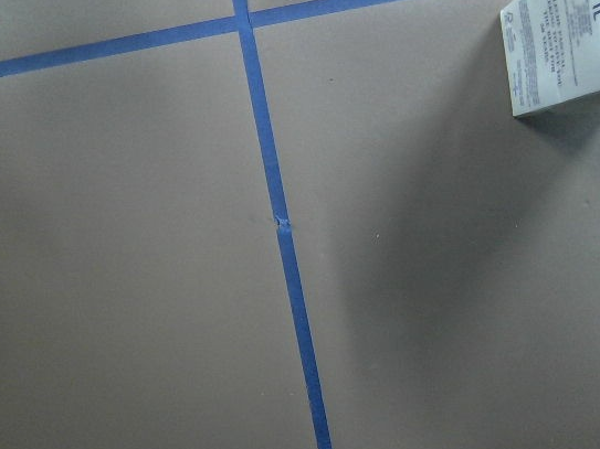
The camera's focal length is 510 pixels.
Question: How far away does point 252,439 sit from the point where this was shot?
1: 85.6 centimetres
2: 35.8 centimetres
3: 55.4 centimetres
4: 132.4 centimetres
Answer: 2: 35.8 centimetres

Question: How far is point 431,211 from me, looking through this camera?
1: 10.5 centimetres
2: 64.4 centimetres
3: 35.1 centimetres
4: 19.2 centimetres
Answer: 3: 35.1 centimetres

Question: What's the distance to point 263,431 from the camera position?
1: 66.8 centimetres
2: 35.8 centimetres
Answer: 2: 35.8 centimetres

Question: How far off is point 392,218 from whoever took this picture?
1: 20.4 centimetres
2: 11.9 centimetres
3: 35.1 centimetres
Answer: 3: 35.1 centimetres

